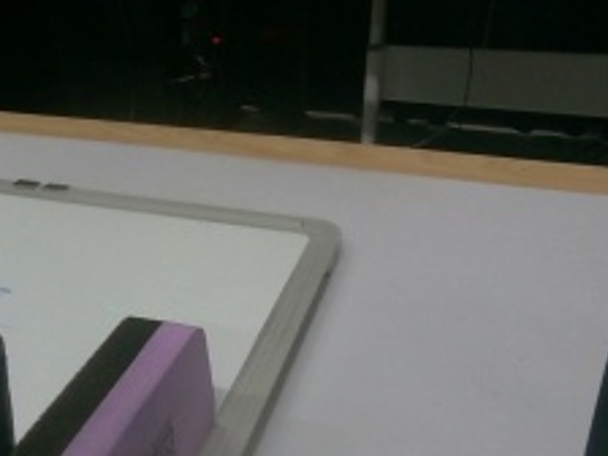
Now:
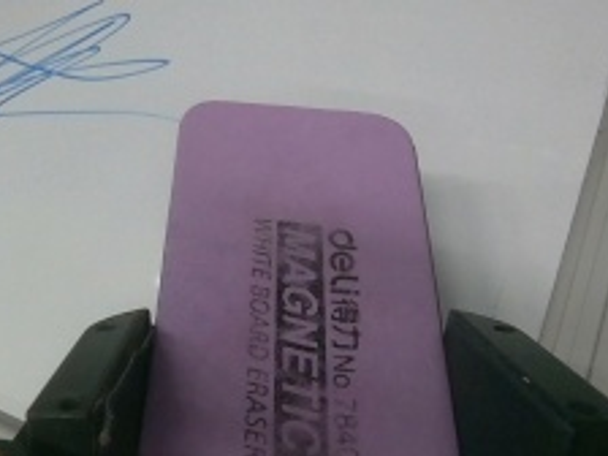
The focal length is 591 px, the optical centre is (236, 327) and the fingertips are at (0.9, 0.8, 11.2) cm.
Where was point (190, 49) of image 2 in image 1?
[28, 286]
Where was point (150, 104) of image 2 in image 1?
out of view
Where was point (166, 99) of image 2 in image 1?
[1, 313]
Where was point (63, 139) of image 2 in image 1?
out of view
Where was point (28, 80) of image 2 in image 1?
out of view
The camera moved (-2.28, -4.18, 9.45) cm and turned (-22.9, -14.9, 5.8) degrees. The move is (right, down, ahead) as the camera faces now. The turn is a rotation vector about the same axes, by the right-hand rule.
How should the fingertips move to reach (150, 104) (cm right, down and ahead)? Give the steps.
Same point in image 1: out of view, so can't triangulate
Depth by eye ~ 20.7 cm
Right of the camera = (x - centre x) * depth / focal length = (150 - 236) * 20.7 / 591 = -3.0 cm
Down from the camera = (y - centre y) * depth / focal length = (104 - 327) * 20.7 / 591 = -7.8 cm
From the fingertips = (right, down, depth) - fingertips = (-3.0, -7.8, 20.7) - (0.9, 0.8, 11.2) = (-3.9, -8.6, 9.5) cm
Would closing now pinch that exact spot? no
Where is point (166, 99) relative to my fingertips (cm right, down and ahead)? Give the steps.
Same point in image 1: (1, 313)
Lens distortion: small
Without the rotation = (1, 313) rotated by (22.9, 14.9, -5.8) degrees = (143, 87)
Disparity in x = 143 - 166 = -23 px
Pixels from centre = 143 - 236 = -93 px
Depth = (focal length * move right - pixels from centre * move ahead) / disparity = (591 * (-2.28) - (-93) * 9.45) / (-23) = (-1347.48 - (-878.85)) / (-23) = -468.63 / (-23) = 20.4 cm
Right of the camera = (x - centre x) * depth / focal length = (166 - 236) * 20.4 / 591 = -2.4 cm
Down from the camera = (y - centre y) * depth / focal length = (99 - 327) * 20.4 / 591 = -7.9 cm
From the fingertips = (right, down, depth) - fingertips = (-2.4, -7.9, 20.4) - (0.9, 0.8, 11.2) = (-3.3, -8.7, 9.2) cm
Would closing now pinch that exact spot? no
